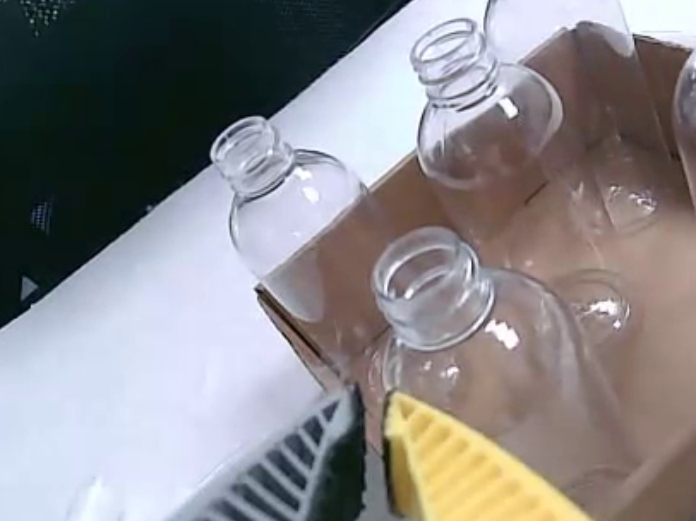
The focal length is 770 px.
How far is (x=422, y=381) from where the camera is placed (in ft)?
0.52

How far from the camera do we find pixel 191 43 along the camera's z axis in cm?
59.5

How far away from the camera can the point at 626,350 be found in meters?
0.26

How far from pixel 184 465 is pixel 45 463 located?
96 mm

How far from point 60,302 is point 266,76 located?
0.832 feet

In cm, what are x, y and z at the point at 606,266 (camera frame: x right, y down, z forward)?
(9.7, 0.2, 28.4)

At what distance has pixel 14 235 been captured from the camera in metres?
0.63

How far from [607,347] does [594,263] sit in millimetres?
38

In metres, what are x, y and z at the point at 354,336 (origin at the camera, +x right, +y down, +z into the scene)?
(0.002, 0.029, 0.291)

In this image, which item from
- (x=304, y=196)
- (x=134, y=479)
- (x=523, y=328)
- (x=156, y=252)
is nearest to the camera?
(x=523, y=328)

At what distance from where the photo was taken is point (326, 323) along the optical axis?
27.9cm

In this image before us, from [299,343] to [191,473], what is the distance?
81 millimetres

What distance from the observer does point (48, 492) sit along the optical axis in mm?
368

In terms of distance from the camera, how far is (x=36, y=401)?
1.406 ft

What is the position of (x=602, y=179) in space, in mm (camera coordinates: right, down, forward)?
(96, -31, 287)

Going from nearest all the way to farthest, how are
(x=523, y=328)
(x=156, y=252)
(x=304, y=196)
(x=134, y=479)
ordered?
(x=523, y=328) → (x=304, y=196) → (x=134, y=479) → (x=156, y=252)

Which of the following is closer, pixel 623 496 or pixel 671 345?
pixel 623 496

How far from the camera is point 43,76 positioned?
0.56m

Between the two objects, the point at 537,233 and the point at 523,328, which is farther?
the point at 537,233

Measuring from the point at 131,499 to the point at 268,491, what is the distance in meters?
0.25

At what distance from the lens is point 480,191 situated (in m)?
0.23

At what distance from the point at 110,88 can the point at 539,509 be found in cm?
54.6

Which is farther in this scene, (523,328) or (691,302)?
(691,302)
